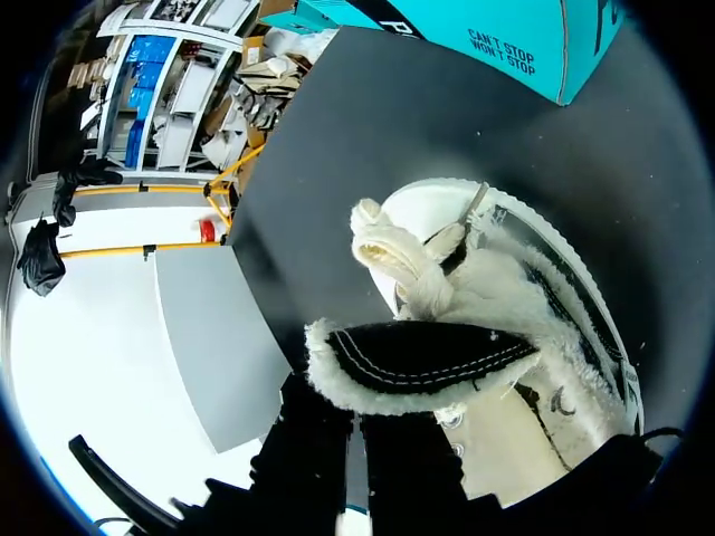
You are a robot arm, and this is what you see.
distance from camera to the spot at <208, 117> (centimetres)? I'd say 151.4 cm.
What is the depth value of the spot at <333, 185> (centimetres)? Somewhere near 20.4 cm.
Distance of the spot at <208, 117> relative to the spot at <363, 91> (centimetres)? 226.6 cm
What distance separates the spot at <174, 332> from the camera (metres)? About 0.206 m.
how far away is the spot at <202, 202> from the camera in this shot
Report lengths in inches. I'd say 64.9 in.
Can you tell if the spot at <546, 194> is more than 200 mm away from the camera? no
